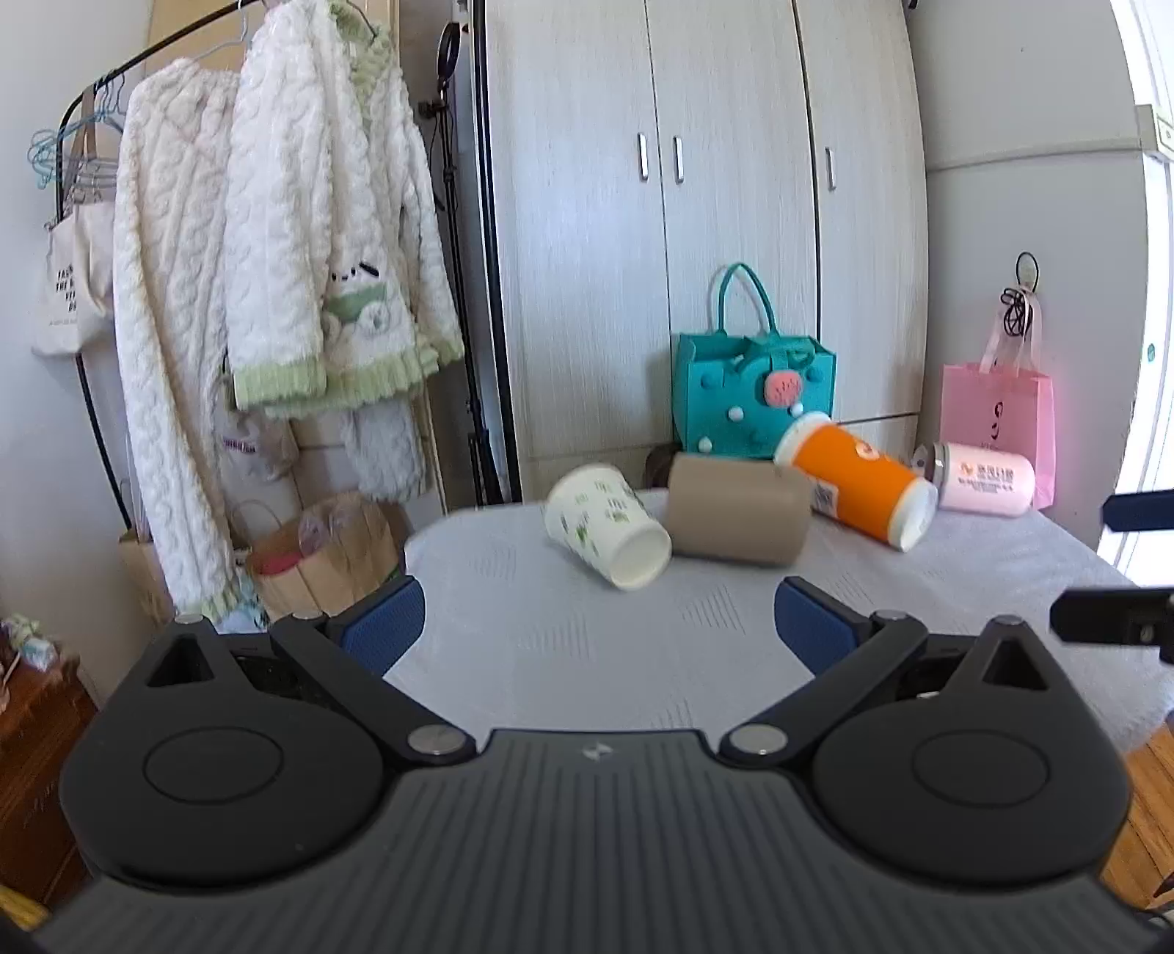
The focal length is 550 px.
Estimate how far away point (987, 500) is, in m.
0.423
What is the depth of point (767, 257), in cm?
107.4
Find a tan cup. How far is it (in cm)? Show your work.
Location: (748, 511)
Endpoints: (733, 559), (743, 460)
Apparent size = √((743 − 733)² + (559 − 460)²) = 100 px
Physical size ≈ 7.4 cm
Depth = focal length × physical size ÷ apparent size = 550 × 7.4 ÷ 100 = 40.7 cm
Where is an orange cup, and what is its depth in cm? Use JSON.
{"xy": [862, 488], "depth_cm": 41.2}
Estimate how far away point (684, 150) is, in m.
0.972
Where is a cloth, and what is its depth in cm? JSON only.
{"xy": [169, 203], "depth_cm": 58.3}
